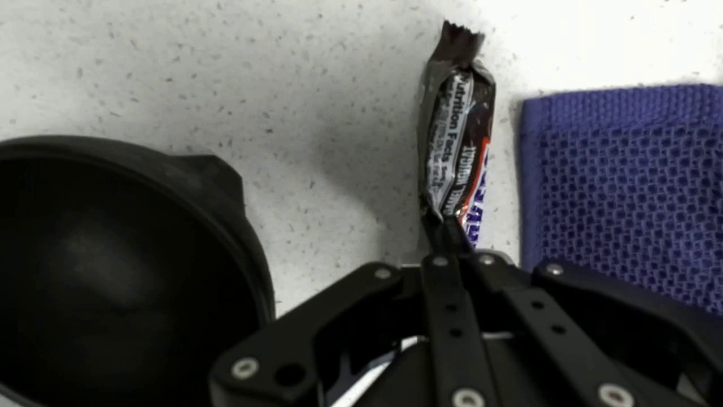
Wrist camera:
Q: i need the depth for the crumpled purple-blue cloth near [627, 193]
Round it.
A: 7 in
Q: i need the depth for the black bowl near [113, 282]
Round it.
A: 8 in
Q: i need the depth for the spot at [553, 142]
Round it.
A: 7 in
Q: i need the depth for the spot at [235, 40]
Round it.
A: 6 in
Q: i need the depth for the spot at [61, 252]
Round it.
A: 7 in
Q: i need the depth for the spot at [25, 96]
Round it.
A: 7 in
